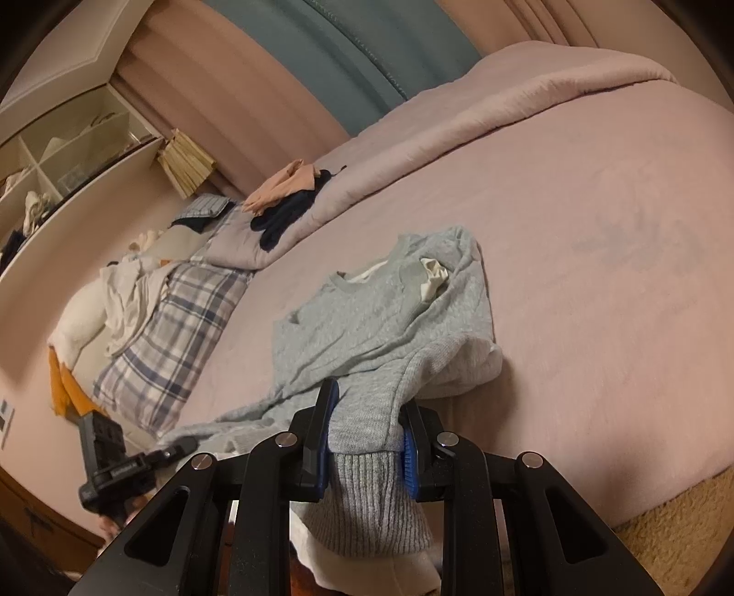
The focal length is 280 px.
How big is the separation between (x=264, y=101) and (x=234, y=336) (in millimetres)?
1309

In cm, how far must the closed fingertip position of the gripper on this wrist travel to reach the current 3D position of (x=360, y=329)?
21.4

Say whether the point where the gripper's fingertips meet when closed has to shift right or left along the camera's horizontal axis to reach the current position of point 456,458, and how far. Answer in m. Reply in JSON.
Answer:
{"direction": "right", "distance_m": 0.025}

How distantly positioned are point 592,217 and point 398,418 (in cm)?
30.2

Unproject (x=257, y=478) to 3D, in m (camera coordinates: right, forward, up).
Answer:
(-0.029, 0.062, -0.043)

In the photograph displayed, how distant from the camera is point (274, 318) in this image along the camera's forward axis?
634 millimetres

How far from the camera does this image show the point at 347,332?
0.36m

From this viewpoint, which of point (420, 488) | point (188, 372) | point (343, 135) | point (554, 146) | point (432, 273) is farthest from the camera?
point (343, 135)

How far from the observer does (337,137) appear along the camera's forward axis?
4.295ft

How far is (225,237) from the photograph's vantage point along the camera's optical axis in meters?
1.02

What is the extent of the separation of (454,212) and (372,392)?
0.38m

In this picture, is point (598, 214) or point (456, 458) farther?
point (598, 214)

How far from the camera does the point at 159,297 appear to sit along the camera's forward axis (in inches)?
33.16

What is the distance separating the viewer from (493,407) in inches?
7.81

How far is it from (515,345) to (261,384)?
16.60 inches

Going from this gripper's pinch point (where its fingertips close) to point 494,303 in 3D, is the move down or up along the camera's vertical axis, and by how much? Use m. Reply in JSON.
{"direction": "up", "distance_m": 0.049}

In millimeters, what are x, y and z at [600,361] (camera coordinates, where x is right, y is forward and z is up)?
(174, 154, -33)

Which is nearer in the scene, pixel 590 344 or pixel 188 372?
pixel 590 344

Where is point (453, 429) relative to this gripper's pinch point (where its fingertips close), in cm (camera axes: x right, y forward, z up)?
(7.0, 8.0, -5.6)

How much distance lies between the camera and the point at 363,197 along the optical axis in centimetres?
73.8

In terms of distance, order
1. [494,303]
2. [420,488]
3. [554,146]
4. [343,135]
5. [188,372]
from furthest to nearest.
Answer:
[343,135] → [188,372] → [554,146] → [494,303] → [420,488]

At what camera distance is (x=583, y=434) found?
136 mm

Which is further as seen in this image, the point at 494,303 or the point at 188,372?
the point at 188,372

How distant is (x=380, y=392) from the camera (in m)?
0.11

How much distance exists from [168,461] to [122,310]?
0.94m

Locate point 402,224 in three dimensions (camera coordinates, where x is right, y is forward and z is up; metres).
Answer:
(0.066, 0.502, 0.168)

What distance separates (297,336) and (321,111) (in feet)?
4.46
